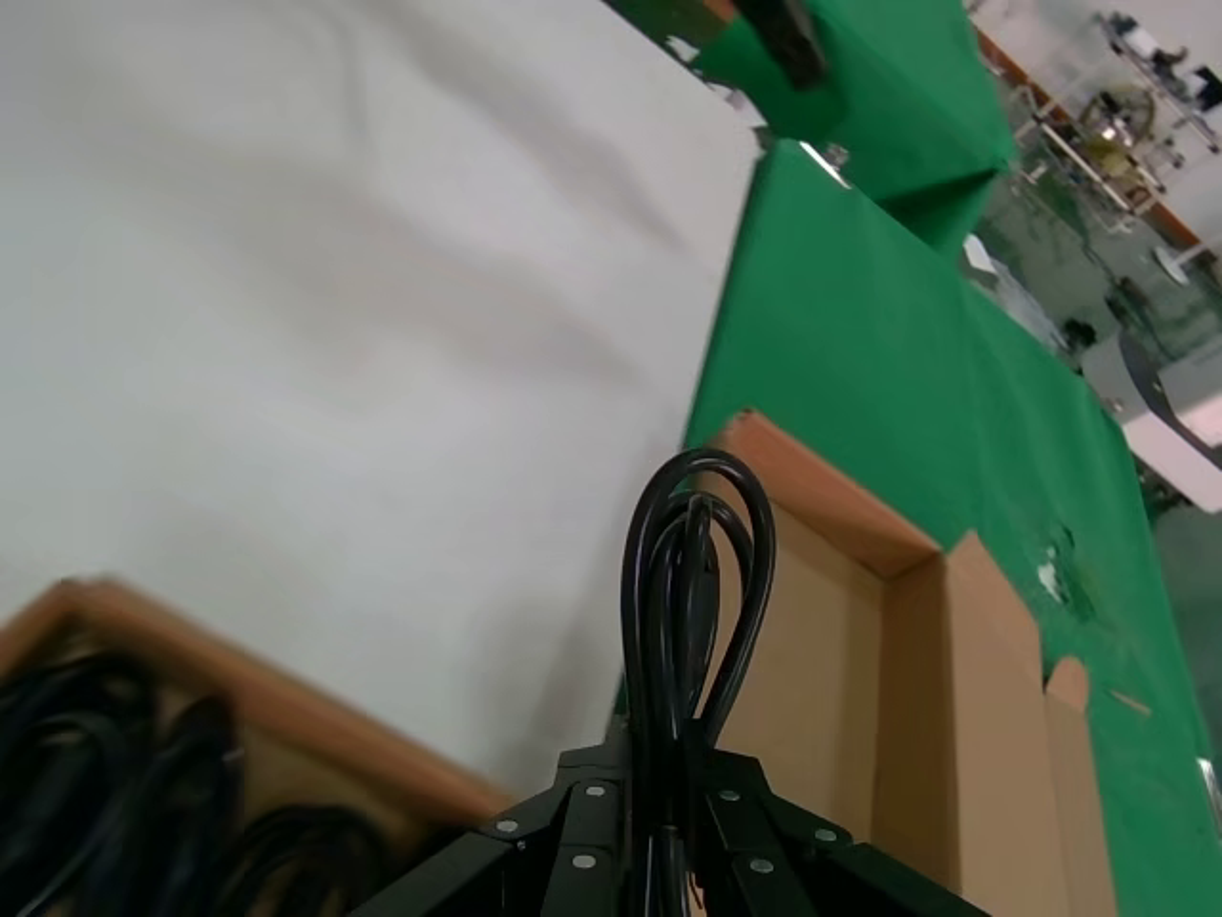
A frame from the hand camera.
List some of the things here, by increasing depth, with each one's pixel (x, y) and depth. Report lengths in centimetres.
1. cardboard box: [302, 746]; 27.3 cm
2. cardboard box: [892, 692]; 48.3 cm
3. green cloth: [837, 323]; 71.0 cm
4. green cloth: [907, 92]; 124.7 cm

